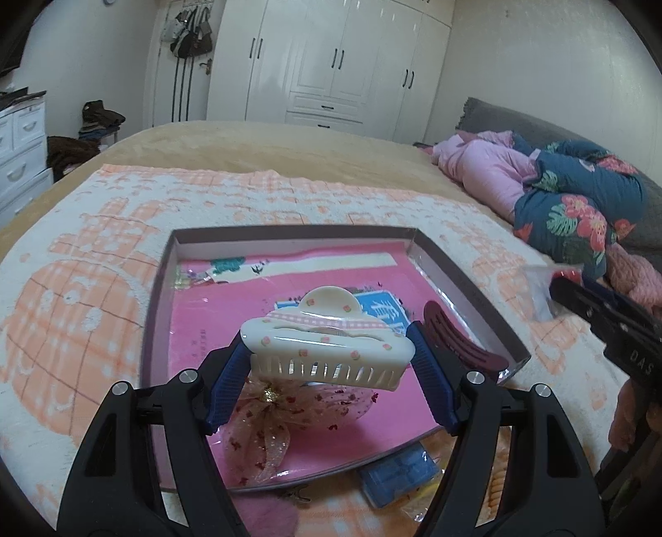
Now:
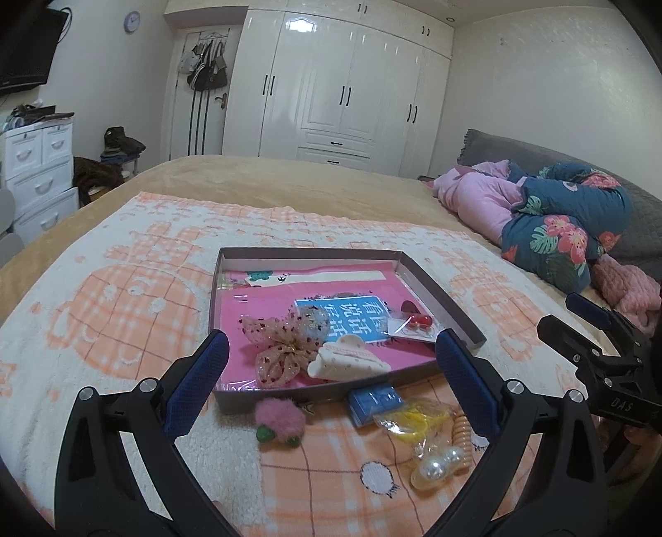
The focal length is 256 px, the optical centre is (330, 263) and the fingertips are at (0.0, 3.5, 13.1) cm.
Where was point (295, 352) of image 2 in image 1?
[279, 404]
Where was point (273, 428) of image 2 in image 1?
[253, 535]
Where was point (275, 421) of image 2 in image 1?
[254, 529]
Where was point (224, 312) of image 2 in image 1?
[175, 326]
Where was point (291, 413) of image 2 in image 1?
[275, 517]
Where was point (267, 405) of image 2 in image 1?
[244, 505]
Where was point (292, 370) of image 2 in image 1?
[277, 445]
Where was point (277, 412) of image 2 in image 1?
[257, 518]
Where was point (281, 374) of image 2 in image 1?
[261, 457]
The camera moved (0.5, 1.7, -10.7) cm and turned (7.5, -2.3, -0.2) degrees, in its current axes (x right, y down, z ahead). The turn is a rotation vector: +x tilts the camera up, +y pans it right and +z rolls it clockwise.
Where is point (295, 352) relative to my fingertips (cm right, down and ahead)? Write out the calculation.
Match in image 1: (279, 404)
Lens distortion: too large to triangulate
Estimated depth ≈ 22.5 cm
Right of the camera ≈ -3.3 cm
Down from the camera ≈ 8.3 cm
Offset = (right, down, depth) − fingertips = (-3.3, 8.3, 22.5) − (0.0, 3.5, 13.1) = (-3.3, 4.8, 9.4) cm
Would the fingertips close on that exact spot? no
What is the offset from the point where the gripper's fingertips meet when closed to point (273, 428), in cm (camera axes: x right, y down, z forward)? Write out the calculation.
Match in image 1: (253, 535)
Lens distortion: too large to triangulate
Estimated depth ≈ 15.2 cm
Right of the camera ≈ -4.1 cm
Down from the camera ≈ 11.8 cm
Offset = (right, down, depth) − fingertips = (-4.1, 11.8, 15.2) − (0.0, 3.5, 13.1) = (-4.1, 8.3, 2.1) cm
Would the fingertips close on that exact spot? no
